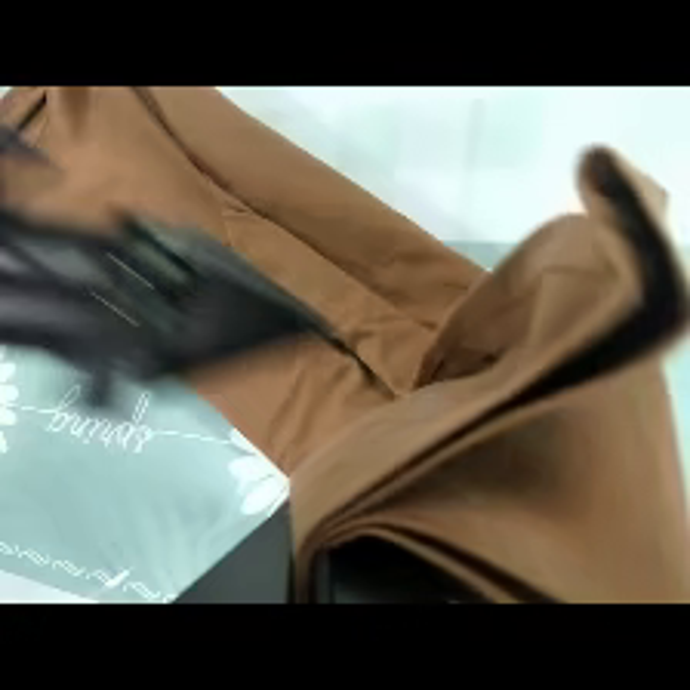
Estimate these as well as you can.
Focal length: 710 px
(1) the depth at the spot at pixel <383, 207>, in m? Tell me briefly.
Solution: 0.418 m, roughly.
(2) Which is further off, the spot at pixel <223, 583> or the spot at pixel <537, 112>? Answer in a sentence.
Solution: It's the spot at pixel <537, 112>.
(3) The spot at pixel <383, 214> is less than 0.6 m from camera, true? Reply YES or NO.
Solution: YES.
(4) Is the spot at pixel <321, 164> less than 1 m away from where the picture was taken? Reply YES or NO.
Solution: YES.
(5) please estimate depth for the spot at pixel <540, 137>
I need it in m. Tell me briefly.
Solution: Close to 0.381 m.
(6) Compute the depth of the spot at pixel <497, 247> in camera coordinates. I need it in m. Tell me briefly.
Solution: 0.390 m, roughly.
